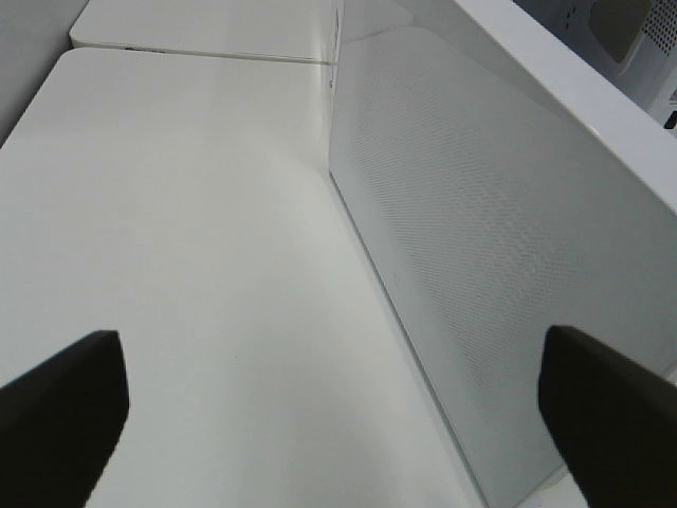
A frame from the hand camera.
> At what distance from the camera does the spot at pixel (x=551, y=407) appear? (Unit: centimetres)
Around 11.7 centimetres.
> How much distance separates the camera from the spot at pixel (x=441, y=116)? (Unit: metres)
Roughly 0.292 metres from the viewpoint.
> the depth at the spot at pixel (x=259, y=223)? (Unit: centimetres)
About 46.9 centimetres from the camera.
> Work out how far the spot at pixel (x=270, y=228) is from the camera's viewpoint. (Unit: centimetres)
Roughly 46.7 centimetres.
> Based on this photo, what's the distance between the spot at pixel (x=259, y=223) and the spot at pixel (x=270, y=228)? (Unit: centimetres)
1.1 centimetres or so.
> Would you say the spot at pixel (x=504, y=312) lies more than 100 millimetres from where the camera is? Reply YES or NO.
YES
